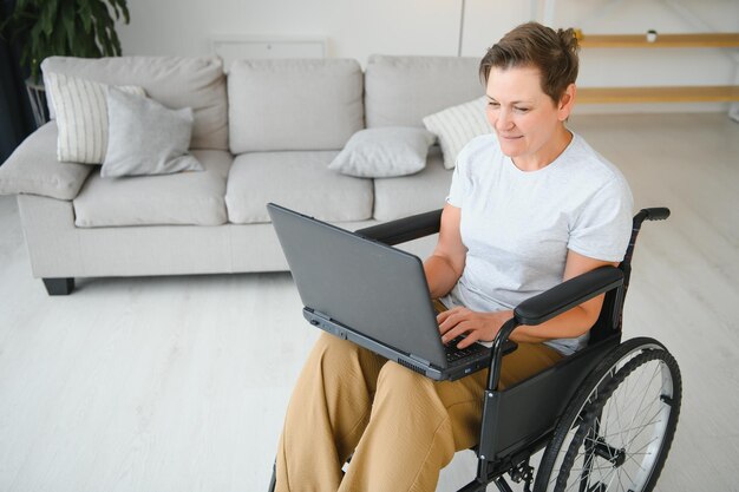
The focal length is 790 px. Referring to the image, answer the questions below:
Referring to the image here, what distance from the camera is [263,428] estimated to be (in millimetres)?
2076

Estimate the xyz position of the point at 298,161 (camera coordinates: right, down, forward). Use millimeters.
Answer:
(-261, -311, 2885)

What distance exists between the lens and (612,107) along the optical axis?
16.3 ft

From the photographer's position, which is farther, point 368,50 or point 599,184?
point 368,50

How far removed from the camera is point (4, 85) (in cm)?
365

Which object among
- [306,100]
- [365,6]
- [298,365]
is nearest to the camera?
[298,365]

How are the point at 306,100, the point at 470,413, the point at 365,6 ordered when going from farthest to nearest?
the point at 365,6
the point at 306,100
the point at 470,413

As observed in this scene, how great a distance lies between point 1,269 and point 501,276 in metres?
2.10

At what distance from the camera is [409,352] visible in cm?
137

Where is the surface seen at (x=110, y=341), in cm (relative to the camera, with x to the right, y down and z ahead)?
(-81, 30, 247)

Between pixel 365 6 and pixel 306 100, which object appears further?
pixel 365 6

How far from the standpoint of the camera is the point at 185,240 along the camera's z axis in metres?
2.68

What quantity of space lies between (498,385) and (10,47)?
3.19m

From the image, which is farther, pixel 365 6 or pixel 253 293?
pixel 365 6

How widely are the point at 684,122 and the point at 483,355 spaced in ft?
13.0

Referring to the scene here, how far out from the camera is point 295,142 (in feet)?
9.95

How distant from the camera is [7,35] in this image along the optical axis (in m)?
3.65

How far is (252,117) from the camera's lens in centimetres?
302

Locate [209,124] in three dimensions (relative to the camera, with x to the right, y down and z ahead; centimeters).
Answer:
(-62, -47, 304)

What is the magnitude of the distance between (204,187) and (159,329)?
0.50m

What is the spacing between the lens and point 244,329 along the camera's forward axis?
8.32 feet

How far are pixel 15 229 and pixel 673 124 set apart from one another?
12.1 feet

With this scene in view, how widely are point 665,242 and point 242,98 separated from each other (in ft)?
5.80
